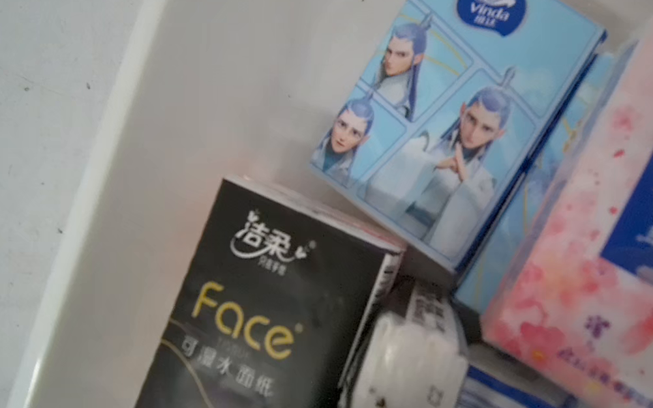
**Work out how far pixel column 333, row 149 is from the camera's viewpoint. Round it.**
13 centimetres

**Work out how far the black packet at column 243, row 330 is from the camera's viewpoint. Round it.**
11 centimetres

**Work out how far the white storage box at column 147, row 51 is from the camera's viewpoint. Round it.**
10 centimetres

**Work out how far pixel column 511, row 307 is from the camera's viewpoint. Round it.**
9 centimetres

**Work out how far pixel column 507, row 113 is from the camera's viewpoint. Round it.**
11 centimetres

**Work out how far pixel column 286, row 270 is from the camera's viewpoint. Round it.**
10 centimetres

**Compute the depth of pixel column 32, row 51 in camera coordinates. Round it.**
19 centimetres

